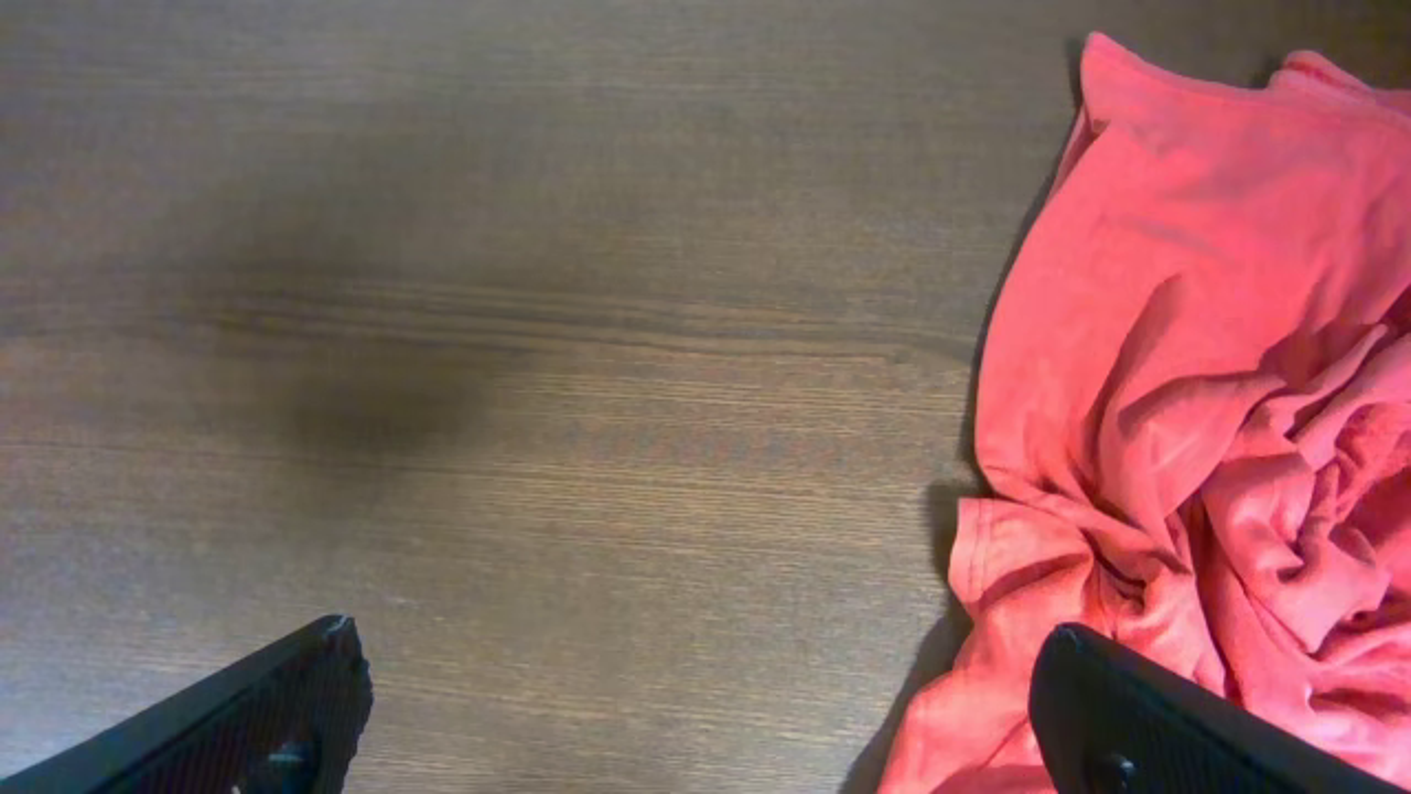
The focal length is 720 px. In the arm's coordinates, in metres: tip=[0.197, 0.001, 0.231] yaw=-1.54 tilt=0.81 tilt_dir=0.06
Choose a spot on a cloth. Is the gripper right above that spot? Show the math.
Cloth: pixel (1193, 526)
Going straight down, the gripper lands at: (713, 674)
Error right in the image ≈ 0.216 m
Error up in the image ≈ 0.062 m
Image right, in the arm's axes = (cos(yaw), sin(yaw)) = (cos(-1.54), sin(-1.54)) = (0.031, -1.000)
Image up, in the arm's axes = (-sin(yaw), cos(yaw)) = (1.000, 0.031)
Move = error right × image right + error up × image up = 0.216 × (0.031, -1.000) + 0.062 × (1.000, 0.031) = (0.069, -0.214) m
New position = tip + move = (0.197, 0.001) + (0.069, -0.214) = (0.266, -0.213) m
Length of the move = √(0.069² + (-0.214)²) = 0.225 m
Lined up (within 0.02 m)? 0.225 ≥ 0.02, so no
